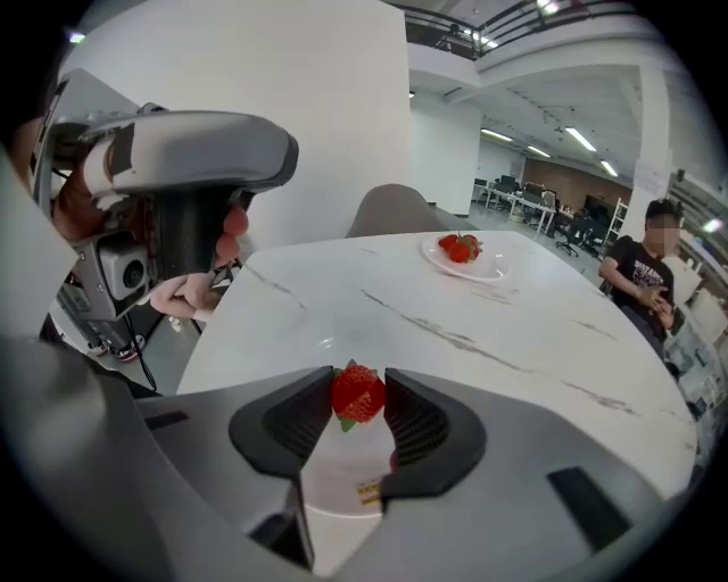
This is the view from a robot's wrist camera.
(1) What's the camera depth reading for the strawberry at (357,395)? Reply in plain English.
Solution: About 0.095 m from the camera.
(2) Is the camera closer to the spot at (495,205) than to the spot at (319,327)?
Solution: Nope
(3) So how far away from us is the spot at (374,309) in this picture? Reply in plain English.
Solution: 0.191 m.
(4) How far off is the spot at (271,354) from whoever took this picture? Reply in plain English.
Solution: About 0.147 m from the camera.
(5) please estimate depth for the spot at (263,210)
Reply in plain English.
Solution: It's about 0.964 m away.
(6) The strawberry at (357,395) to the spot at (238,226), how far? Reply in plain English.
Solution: Close to 0.128 m.
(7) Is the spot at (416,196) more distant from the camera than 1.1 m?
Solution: Nope
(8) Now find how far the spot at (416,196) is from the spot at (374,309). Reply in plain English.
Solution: roughly 0.691 m
